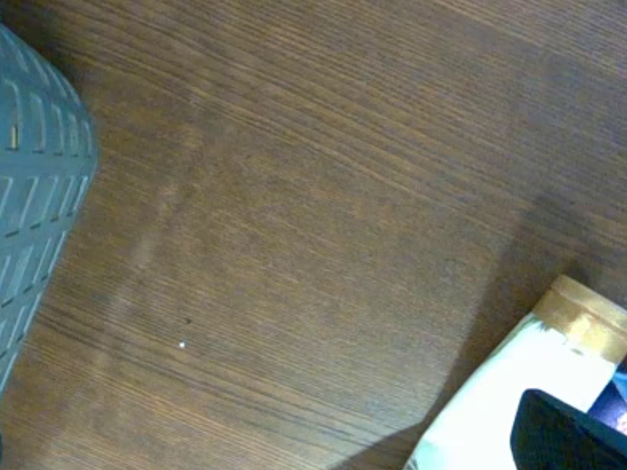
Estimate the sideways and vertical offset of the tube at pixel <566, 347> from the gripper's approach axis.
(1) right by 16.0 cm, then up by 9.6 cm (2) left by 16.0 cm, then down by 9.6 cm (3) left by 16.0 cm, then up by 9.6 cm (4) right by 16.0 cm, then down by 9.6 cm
4
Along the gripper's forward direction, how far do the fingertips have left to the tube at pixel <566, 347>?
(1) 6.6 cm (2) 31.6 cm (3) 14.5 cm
3
